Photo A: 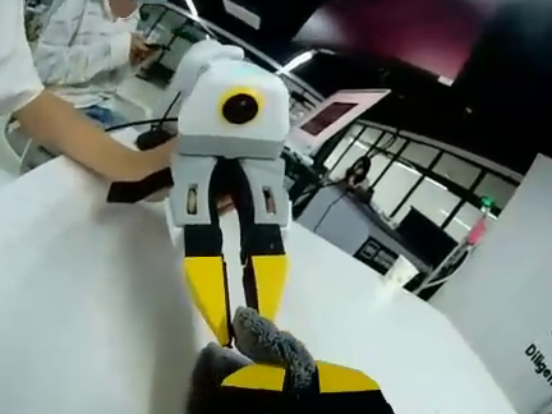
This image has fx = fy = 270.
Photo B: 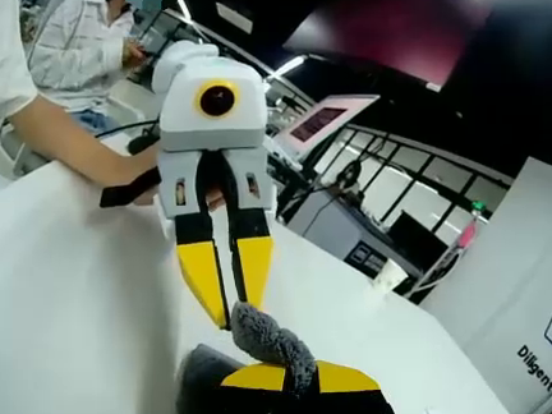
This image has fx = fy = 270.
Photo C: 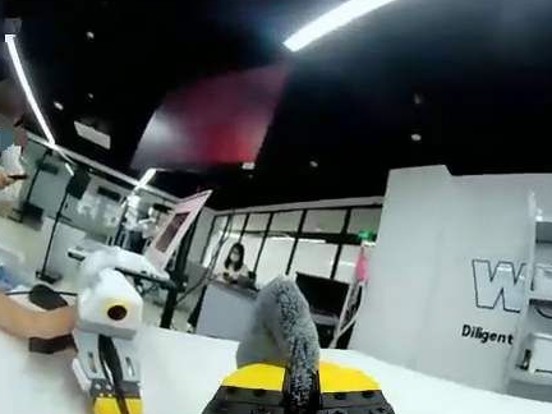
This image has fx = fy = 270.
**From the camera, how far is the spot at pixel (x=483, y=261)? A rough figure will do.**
197 cm.

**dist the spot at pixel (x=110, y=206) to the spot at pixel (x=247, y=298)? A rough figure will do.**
489 cm.

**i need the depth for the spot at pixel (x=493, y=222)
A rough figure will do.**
203 cm.

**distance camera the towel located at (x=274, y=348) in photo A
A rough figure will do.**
11 cm.

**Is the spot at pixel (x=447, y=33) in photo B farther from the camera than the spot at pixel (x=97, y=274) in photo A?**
Yes.

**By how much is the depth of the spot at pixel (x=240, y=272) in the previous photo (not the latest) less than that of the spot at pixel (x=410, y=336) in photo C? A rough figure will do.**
195 cm.

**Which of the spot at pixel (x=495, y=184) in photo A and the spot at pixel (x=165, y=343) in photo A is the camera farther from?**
The spot at pixel (x=495, y=184) in photo A.

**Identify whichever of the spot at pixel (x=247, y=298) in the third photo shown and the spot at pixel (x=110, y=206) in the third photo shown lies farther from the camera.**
The spot at pixel (x=110, y=206) in the third photo shown.

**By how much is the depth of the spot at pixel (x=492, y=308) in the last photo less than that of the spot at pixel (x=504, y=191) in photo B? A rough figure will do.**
105 cm.

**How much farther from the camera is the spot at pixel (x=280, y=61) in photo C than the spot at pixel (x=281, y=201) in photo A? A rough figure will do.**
53 cm.

